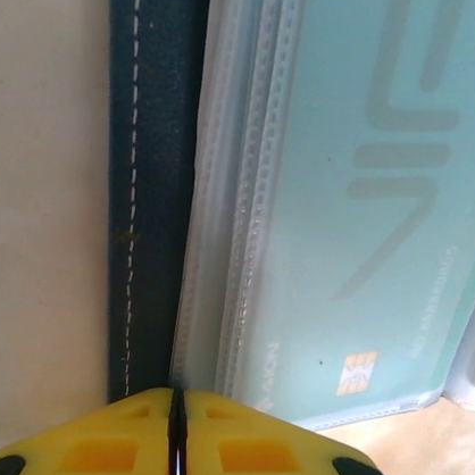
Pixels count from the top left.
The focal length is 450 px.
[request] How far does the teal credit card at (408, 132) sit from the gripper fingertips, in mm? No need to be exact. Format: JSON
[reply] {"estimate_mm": 68}
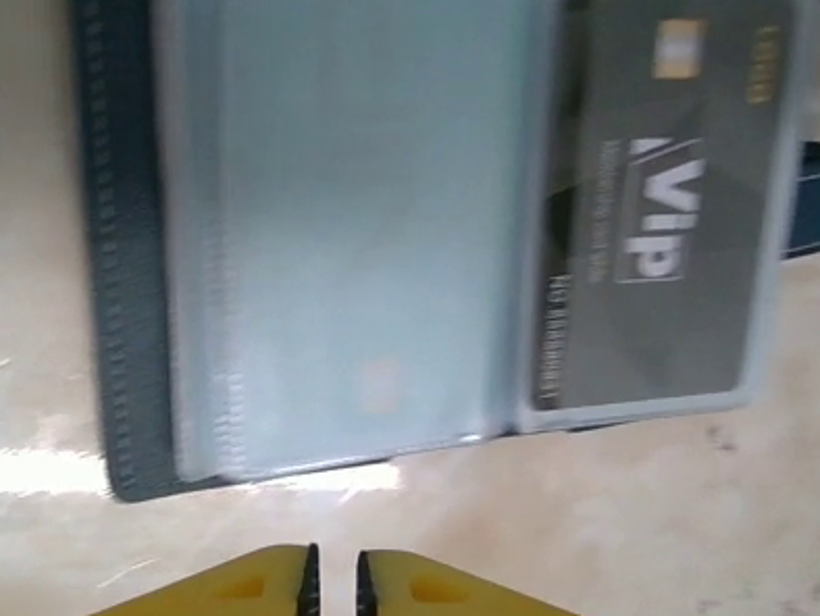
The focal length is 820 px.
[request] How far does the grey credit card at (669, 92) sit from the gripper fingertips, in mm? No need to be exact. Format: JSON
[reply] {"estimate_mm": 120}
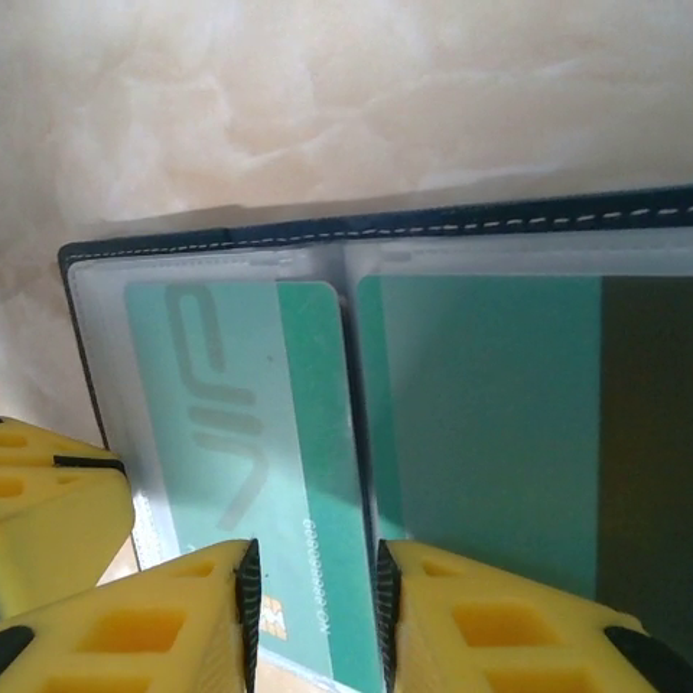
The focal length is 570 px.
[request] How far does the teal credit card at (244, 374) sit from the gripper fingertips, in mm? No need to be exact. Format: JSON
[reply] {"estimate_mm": 40}
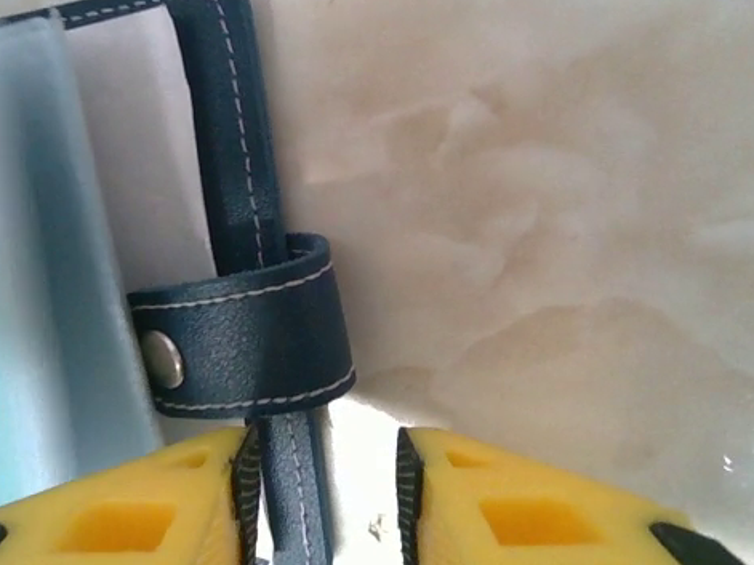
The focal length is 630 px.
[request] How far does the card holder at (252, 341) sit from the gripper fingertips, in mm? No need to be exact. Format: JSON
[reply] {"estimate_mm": 21}
